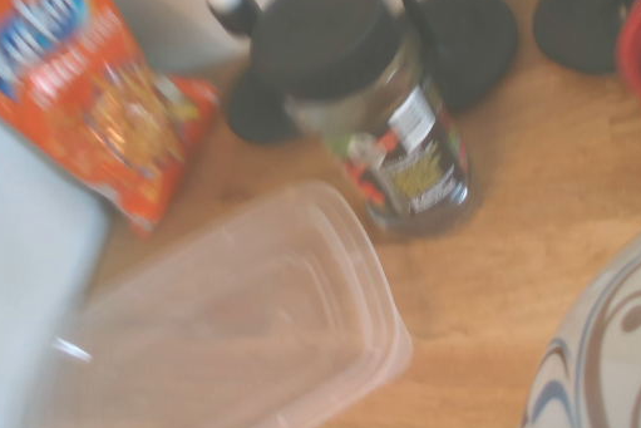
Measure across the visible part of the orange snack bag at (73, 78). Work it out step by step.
Real span ≈ 9.8 cm
Opposite edges: (22, 133), (124, 26)
Apparent span = √((124 − 22)² + (133 − 26)²) = 148 px
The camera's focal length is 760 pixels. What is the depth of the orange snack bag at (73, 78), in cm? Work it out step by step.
Distance from the camera = focal length × real span / apparent span = 760 × 9.8 / 148 = 50.3 cm
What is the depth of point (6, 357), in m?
0.432
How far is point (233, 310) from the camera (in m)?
0.422
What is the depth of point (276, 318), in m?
0.409
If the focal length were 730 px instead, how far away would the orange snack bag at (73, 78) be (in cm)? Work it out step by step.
Distance from the camera = focal length × real span / apparent span = 730 × 9.8 / 148 = 48.3 cm
